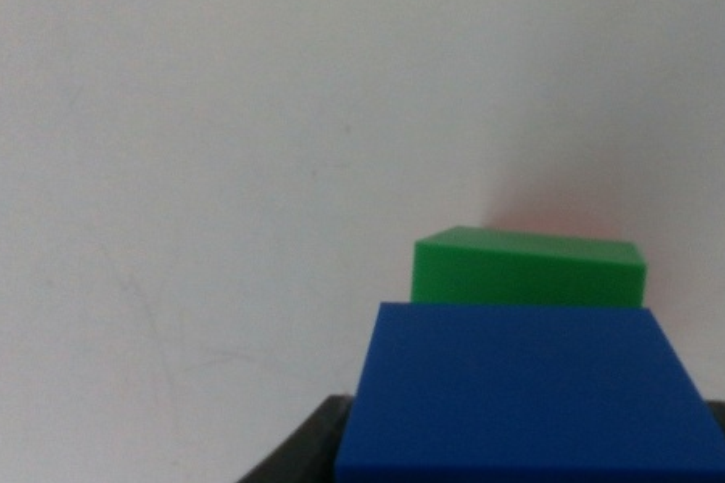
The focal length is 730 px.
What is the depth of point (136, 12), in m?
0.254
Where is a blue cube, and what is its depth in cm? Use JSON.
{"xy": [534, 438], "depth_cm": 10.6}
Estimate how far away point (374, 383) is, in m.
0.118
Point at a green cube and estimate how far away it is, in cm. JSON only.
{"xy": [479, 266], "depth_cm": 18.0}
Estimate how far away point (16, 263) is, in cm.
26.6
